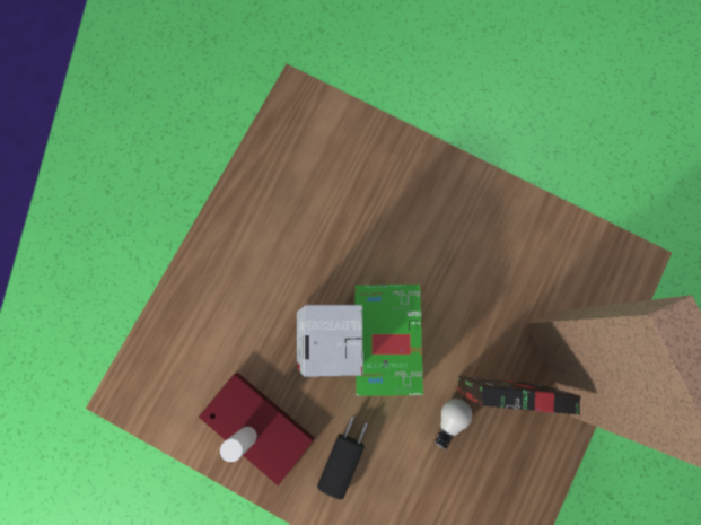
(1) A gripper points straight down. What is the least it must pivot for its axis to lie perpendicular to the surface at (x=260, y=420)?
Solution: 0°
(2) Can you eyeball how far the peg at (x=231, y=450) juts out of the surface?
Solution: 5.4 centimeters
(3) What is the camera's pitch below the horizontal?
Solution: 82°
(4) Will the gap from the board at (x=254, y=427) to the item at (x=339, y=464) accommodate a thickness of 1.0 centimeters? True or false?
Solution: true
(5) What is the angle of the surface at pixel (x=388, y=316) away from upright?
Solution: 90°
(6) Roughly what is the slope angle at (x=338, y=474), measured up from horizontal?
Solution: 0°
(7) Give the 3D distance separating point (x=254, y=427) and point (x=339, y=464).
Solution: 7.9 centimeters
